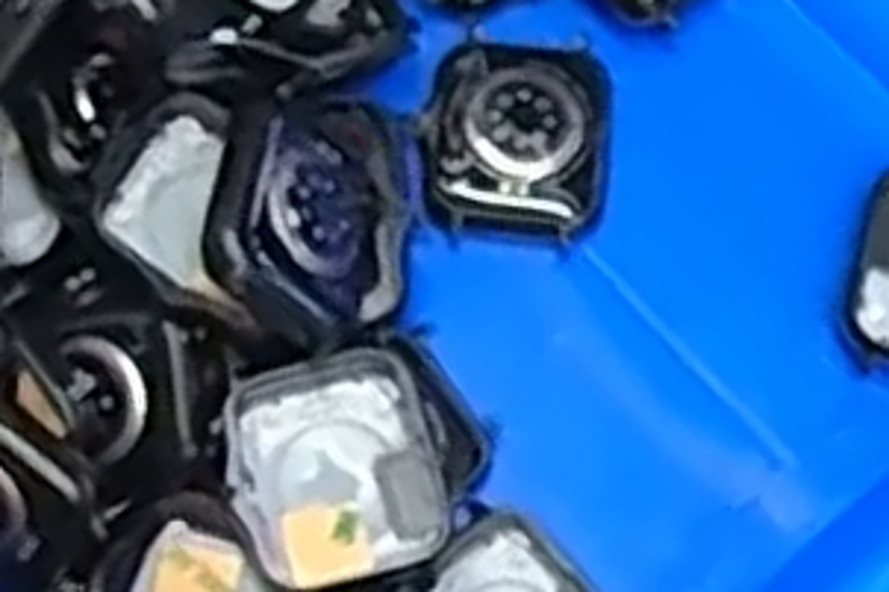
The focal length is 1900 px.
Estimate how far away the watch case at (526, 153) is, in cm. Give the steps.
Opposite edges: (514, 44), (514, 237)
Real size ≈ 4.0 cm
Size in pixels = 237 − 44 = 193 px
Distance from the camera = focal length × real size / size in pixels = 1900 × 4.0 / 193 = 39.4 cm
